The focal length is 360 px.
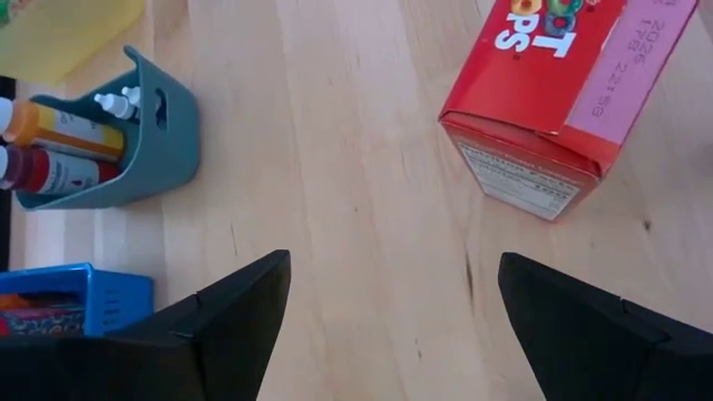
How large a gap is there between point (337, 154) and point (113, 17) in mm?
290

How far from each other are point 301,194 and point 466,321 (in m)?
0.14

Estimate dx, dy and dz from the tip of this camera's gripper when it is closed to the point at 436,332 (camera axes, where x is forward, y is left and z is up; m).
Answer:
(0.096, -0.033, -0.054)

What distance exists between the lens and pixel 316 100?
0.852 feet

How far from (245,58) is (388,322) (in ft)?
0.77

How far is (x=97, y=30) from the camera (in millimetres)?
357

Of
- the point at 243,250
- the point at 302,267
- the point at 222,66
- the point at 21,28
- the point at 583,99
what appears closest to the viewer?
the point at 583,99

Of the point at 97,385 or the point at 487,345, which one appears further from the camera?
the point at 487,345

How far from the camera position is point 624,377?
0.06 metres

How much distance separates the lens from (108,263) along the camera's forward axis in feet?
1.08

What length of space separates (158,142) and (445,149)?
198 mm

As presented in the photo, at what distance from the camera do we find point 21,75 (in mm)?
379

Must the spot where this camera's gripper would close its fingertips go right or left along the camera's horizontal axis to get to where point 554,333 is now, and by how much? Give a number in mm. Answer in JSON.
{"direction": "right", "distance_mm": 34}

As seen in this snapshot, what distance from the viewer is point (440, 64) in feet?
0.74

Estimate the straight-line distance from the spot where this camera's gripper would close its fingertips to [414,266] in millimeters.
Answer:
110

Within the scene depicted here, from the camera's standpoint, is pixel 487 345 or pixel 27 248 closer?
pixel 487 345

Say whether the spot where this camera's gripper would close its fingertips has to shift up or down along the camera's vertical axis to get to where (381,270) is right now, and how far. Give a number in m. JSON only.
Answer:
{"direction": "down", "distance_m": 0.022}

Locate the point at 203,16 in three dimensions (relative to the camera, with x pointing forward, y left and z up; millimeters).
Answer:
(322, 141, 169)

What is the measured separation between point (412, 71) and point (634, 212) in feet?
0.48

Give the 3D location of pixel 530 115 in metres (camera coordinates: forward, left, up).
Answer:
(0.085, -0.041, 0.021)

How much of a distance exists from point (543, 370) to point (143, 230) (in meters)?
0.33

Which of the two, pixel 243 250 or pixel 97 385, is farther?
pixel 243 250

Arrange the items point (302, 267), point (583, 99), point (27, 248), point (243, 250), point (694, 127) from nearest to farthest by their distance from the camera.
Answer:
point (583, 99), point (694, 127), point (302, 267), point (243, 250), point (27, 248)

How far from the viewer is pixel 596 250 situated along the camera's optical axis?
7.07 inches

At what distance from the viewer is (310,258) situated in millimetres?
244

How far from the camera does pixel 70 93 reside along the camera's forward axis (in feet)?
1.28

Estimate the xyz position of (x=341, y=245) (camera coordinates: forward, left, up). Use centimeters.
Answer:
(23.6, 1.2, -2.7)
